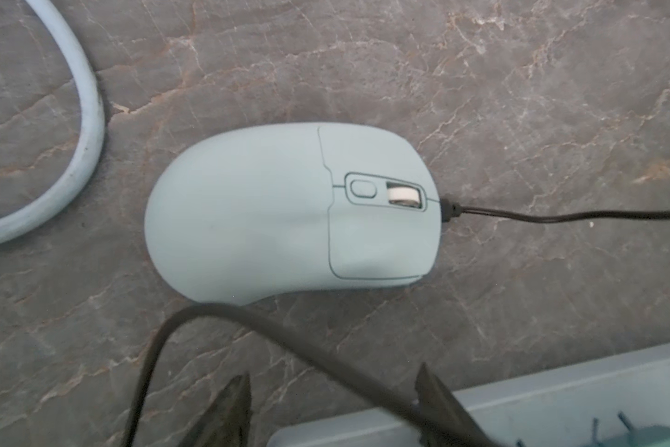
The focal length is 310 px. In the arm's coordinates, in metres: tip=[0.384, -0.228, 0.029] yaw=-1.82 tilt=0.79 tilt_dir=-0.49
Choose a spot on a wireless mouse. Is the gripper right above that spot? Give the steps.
Wireless mouse: at (290, 207)
Where the gripper would land: (317, 373)
Offset right in the image ~ -0.016 m
Offset up in the image ~ 0.050 m
Image right, in the arm's axes = (cos(yaw), sin(yaw)) = (cos(-1.82), sin(-1.82)) = (-0.247, -0.969)
Image up, in the arm's axes = (-sin(yaw), cos(yaw)) = (0.969, -0.247)
Move = offset right * image right + offset up * image up = -0.016 * (-0.247, -0.969) + 0.050 * (0.969, -0.247) = (0.052, 0.003) m
New position = tip + move = (0.384, -0.228) + (0.052, 0.003) = (0.436, -0.225) m
Length of the move = sqrt(0.052**2 + 0.003**2) = 0.052 m
Lined up (within 0.02 m)? 0.052 >= 0.02, so no
